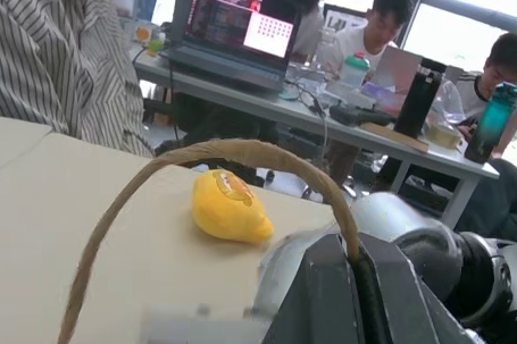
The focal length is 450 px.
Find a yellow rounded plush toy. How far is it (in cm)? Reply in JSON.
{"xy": [230, 212], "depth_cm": 49.1}
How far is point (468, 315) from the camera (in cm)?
30.4
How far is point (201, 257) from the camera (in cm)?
48.5
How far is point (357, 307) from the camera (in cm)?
6.9
